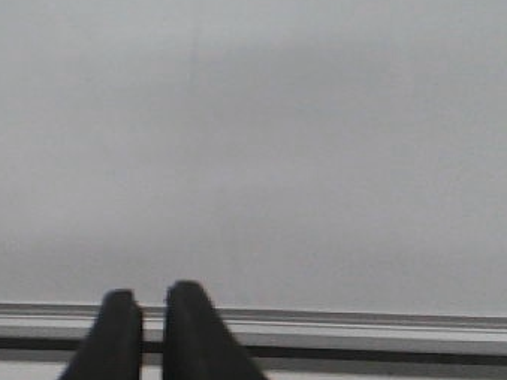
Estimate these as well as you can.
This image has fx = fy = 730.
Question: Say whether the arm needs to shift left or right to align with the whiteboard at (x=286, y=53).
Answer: right

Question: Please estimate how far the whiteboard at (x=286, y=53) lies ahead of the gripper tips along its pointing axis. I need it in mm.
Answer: about 116mm

